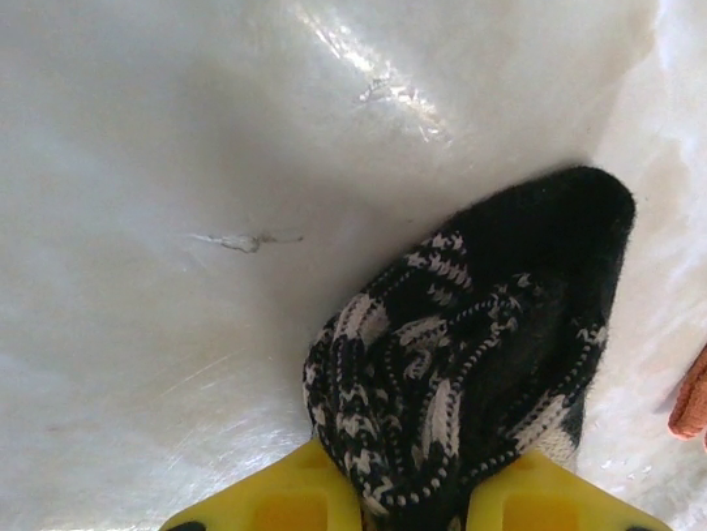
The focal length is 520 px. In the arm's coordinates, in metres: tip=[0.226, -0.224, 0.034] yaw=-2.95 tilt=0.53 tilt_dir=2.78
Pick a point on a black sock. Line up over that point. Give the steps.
Black sock: at (483, 343)
Where the gripper would land: (363, 374)
Offset right in the image ≈ 0.012 m
Offset up in the image ≈ 0.027 m
Image right, in the arm's axes = (cos(yaw), sin(yaw)) = (cos(-2.95), sin(-2.95)) = (-0.982, -0.190)
Image up, in the arm's axes = (-sin(yaw), cos(yaw)) = (0.190, -0.982)
Move = offset right × image right + offset up × image up = 0.012 × (-0.982, -0.190) + 0.027 × (0.190, -0.982) = (-0.007, -0.029) m
Goal = tip + move = (0.226, -0.224) + (-0.007, -0.029) = (0.219, -0.253) m
Distance to move = √((-0.007)² + (-0.029)²) = 0.030 m
Already lined up (within 0.02 m)? 0.030 ≥ 0.02, so no
